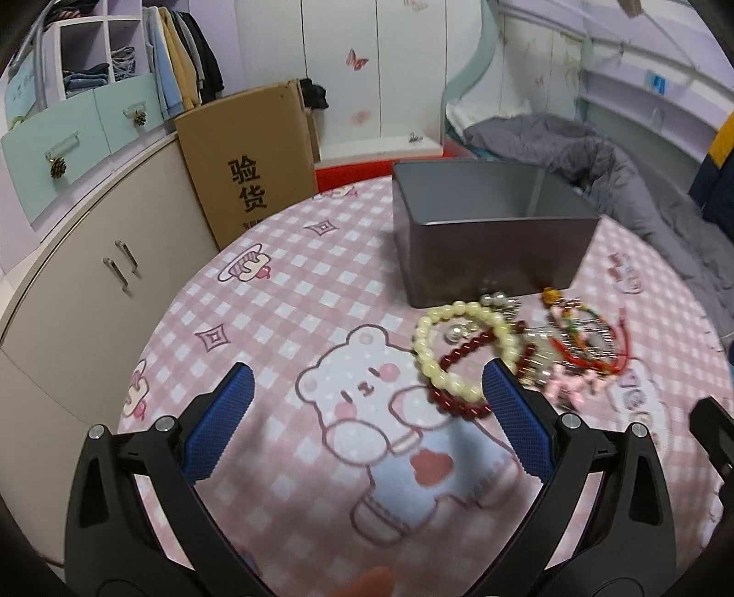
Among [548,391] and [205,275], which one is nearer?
[548,391]

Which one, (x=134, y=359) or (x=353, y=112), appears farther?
(x=353, y=112)

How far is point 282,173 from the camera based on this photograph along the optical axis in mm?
928

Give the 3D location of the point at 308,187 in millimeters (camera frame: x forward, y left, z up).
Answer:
(996, 225, 355)

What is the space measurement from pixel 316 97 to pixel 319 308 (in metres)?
1.32

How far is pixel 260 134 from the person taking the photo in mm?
804

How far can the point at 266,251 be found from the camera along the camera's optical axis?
24.9 centimetres

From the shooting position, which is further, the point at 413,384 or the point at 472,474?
the point at 413,384

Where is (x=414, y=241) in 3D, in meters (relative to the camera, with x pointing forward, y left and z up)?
(0.157, -0.026, 0.023)

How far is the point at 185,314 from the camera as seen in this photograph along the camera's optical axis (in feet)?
0.65

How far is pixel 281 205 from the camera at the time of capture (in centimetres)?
101.1

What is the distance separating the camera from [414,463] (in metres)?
0.12

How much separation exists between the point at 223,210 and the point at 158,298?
1.482 feet

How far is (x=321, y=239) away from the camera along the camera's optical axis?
0.26 meters

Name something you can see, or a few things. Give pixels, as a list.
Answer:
- cream bead bracelet [424,346]
- dark red bead bracelet [464,404]

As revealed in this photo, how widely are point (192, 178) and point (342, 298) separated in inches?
38.90

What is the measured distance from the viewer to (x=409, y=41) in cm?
112.8

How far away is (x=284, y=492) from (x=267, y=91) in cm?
96.1
